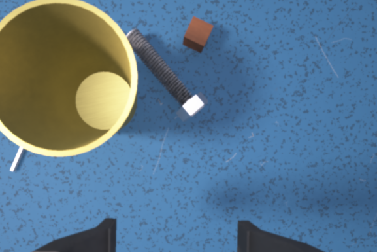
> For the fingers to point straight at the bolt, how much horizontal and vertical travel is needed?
Left 0.006 m, then up 0.115 m
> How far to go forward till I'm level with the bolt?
Approximately 0.058 m
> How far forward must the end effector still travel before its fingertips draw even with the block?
Approximately 0.056 m
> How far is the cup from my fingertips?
Approximately 0.148 m
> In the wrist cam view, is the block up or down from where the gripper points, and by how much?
Up 0.150 m
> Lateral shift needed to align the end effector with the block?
Right 0.020 m
